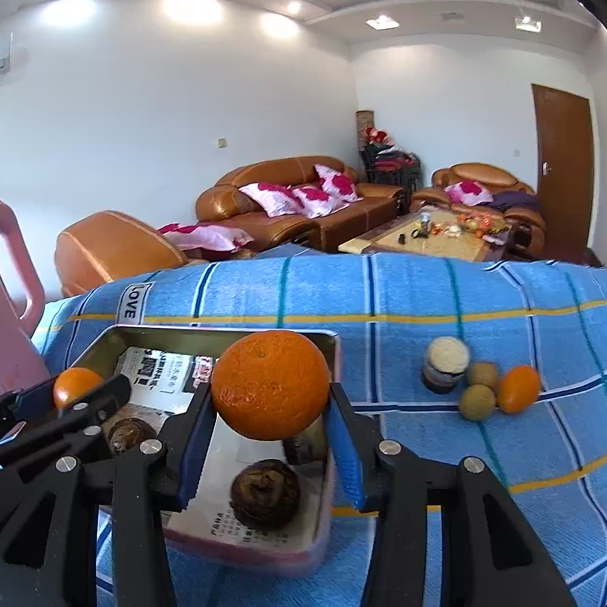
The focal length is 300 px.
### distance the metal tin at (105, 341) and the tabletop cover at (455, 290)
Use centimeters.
31.5 centimeters

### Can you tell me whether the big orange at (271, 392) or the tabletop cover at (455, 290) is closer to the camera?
the big orange

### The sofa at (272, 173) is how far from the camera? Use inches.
96.1 inches

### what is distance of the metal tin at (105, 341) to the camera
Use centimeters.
23.6 centimeters

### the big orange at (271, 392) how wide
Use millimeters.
45 millimeters

